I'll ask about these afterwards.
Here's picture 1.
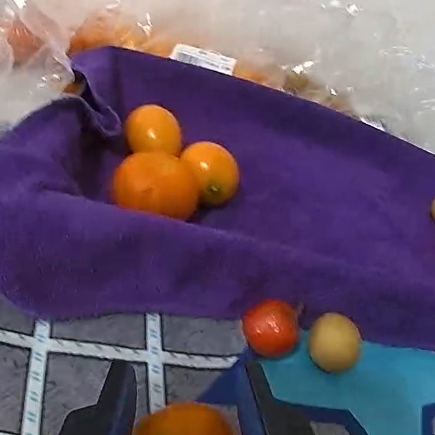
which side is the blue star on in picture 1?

right

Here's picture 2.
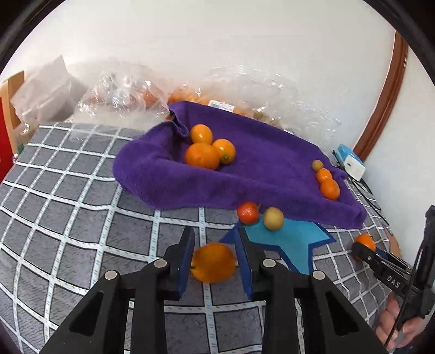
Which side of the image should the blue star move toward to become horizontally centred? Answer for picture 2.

left

